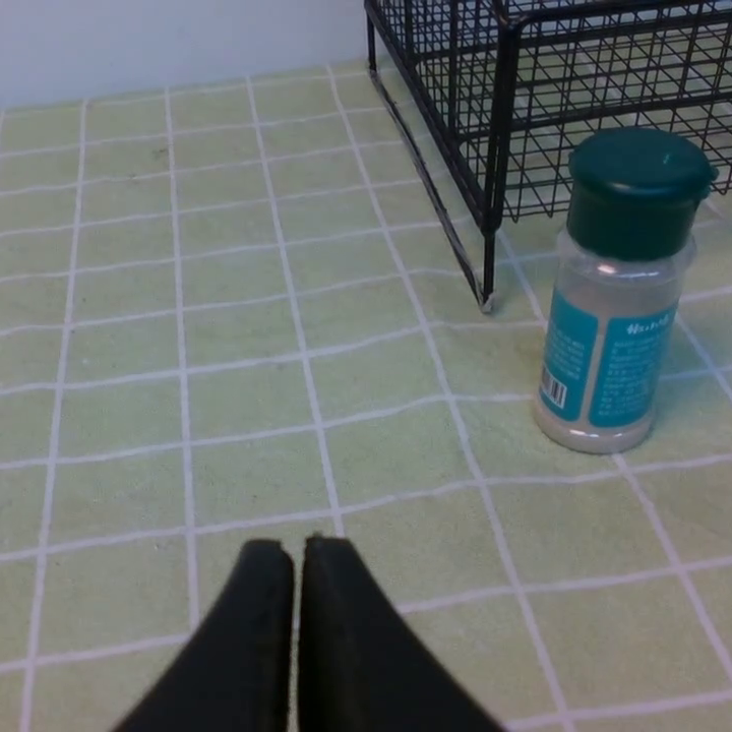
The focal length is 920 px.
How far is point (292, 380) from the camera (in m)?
0.347
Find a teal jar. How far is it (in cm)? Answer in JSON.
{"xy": [641, 171], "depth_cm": 24.9}
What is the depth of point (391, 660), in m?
0.085
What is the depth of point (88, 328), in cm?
38.2
